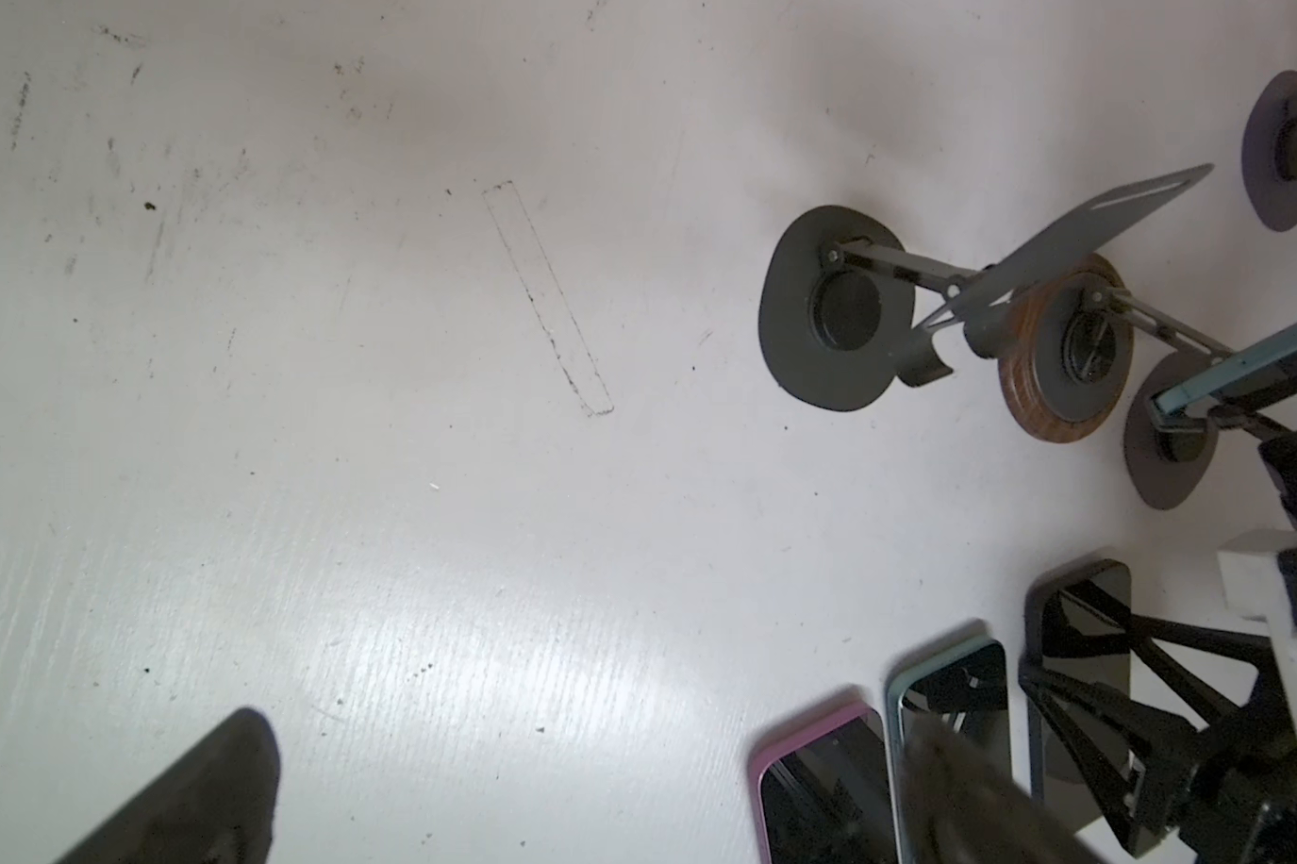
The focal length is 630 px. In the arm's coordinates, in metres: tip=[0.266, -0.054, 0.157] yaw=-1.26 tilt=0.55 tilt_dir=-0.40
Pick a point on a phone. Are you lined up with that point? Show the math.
Phone: at (827, 836)
Where the gripper would land: (440, 517)
Gap right in the picture ≈ 0.175 m
Gap up in the picture ≈ -0.157 m
Picture right, in the arm's axes = (cos(yaw), sin(yaw)) = (cos(-1.26), sin(-1.26)) = (0.306, -0.952)
Picture up, in the arm's axes = (-sin(yaw), cos(yaw)) = (0.952, 0.306)
Move = gap right * picture right + gap up * picture up = 0.175 * (0.306, -0.952) + (-0.157) * (0.952, 0.306) = (-0.096, -0.215) m
Target = tip + move = (0.266, -0.054) + (-0.096, -0.215) = (0.170, -0.269) m
Length of the move = sqrt((-0.096)^2 + (-0.215)^2) = 0.235 m
Lined up (within 0.02 m)? 0.235 >= 0.02, so no
